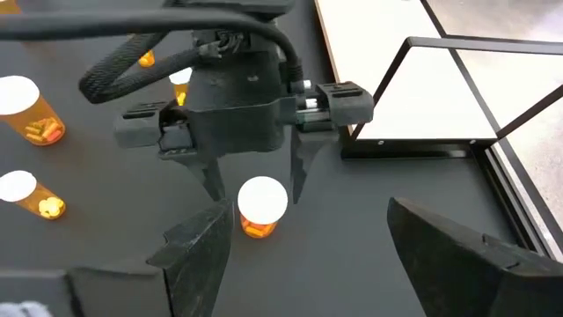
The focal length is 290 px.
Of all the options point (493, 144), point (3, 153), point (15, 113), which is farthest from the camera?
point (493, 144)

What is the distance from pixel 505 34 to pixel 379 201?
101.86 inches

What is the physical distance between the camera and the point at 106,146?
0.33 meters

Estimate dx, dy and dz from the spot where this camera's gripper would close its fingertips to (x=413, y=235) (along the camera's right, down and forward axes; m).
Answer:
(0.030, 0.005, -0.021)

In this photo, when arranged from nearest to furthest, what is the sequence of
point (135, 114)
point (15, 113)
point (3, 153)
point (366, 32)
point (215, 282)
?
point (215, 282) → point (135, 114) → point (15, 113) → point (3, 153) → point (366, 32)

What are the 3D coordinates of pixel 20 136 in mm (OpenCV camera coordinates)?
(-302, -26, 325)

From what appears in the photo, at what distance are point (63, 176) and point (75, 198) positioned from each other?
0.03m

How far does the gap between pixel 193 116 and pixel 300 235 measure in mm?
210

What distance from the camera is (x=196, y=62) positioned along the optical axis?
0.533 ft

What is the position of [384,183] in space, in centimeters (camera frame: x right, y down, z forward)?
(13.1, 3.1, 36.3)

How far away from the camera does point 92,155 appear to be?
0.33m

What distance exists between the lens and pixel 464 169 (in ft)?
1.28

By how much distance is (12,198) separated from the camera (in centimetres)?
23.7

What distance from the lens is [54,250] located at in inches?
10.76

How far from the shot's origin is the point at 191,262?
6.8cm

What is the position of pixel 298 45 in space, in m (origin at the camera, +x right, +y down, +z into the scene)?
(0.027, -0.188, 0.470)

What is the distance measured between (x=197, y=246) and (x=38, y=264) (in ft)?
0.97

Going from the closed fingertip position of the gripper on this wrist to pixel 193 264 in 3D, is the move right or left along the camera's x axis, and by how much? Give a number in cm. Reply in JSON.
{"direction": "left", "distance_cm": 3.2}

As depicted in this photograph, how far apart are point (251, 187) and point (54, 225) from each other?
20.7 cm

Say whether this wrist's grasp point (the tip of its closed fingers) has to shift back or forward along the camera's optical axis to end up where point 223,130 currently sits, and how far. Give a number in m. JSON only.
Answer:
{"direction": "forward", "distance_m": 0.040}

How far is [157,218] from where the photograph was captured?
30.2cm

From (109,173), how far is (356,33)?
0.39m

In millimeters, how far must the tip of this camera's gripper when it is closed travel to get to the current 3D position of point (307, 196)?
232

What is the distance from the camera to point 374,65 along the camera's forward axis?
405 millimetres

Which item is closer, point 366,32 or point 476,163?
point 476,163

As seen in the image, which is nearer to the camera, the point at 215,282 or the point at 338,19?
the point at 215,282

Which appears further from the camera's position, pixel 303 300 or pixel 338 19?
pixel 338 19
